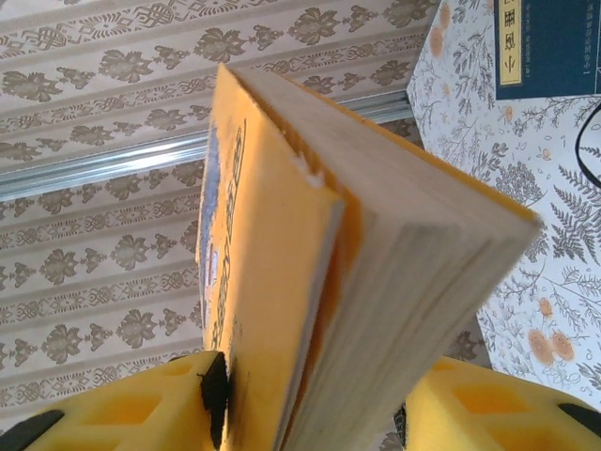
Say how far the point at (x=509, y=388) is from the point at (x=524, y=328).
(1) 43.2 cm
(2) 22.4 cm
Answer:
(1) 43.2 cm
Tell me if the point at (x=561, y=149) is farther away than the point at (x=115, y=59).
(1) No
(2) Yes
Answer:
(1) No
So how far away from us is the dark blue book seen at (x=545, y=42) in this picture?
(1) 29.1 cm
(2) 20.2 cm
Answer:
(1) 29.1 cm
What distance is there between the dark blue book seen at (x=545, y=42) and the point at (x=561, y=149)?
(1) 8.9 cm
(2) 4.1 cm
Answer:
(1) 8.9 cm
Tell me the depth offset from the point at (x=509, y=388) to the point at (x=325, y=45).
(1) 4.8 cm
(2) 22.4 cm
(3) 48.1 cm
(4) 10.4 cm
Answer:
(3) 48.1 cm
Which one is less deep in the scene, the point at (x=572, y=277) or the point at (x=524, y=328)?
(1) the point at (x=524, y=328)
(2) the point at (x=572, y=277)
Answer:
(2) the point at (x=572, y=277)
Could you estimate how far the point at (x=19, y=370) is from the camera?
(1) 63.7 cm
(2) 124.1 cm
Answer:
(1) 63.7 cm
